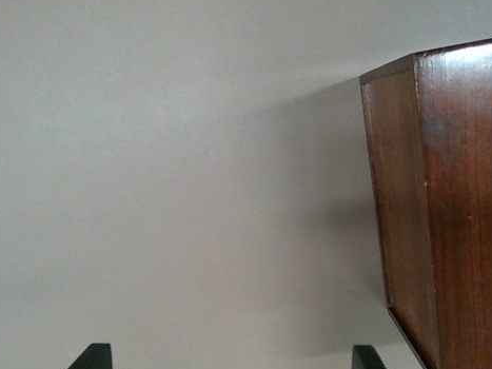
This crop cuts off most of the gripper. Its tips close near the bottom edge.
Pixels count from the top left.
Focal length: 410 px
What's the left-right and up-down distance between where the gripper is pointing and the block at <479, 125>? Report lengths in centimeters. Move 20.4 cm to the right and 12.0 cm up.
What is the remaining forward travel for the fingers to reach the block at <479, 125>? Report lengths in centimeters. About 20.1 cm, forward only.
